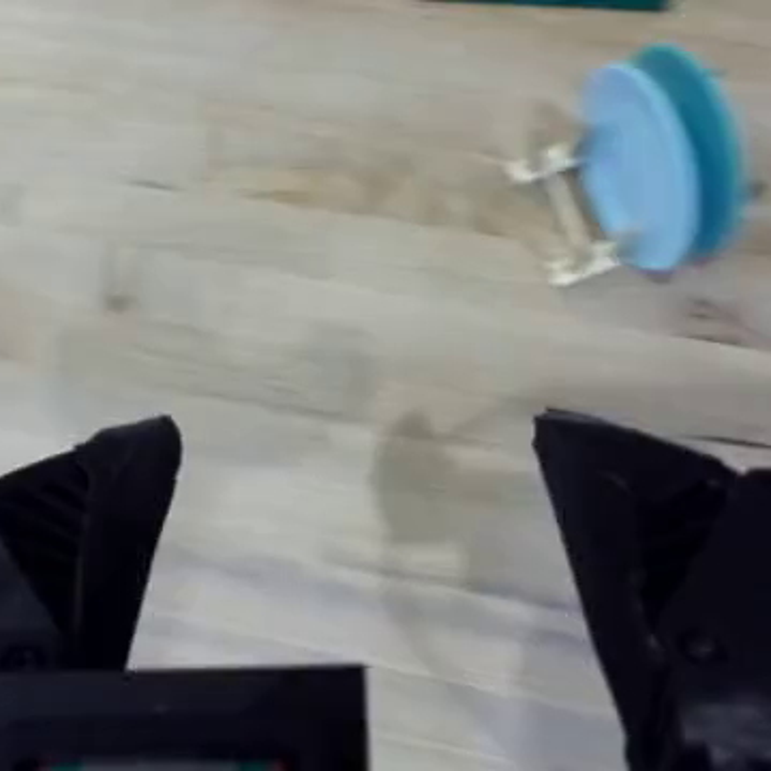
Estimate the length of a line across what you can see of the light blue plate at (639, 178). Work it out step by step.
Real span ~ 11.0 cm
Edges: (632, 68), (646, 268)
Span in the image = sqrt((646 - 632)**2 + (268 - 68)**2) = 200 px
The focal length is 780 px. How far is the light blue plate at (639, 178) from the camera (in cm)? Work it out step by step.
Depth = focal length * real span / span in the image = 780 * 11.0 / 200 = 42.9 cm
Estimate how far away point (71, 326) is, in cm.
52.9
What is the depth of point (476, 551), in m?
0.488
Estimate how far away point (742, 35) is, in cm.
49.3
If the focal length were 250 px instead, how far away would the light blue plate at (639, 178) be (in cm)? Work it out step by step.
Depth = focal length * real span / span in the image = 250 * 11.0 / 200 = 13.8 cm
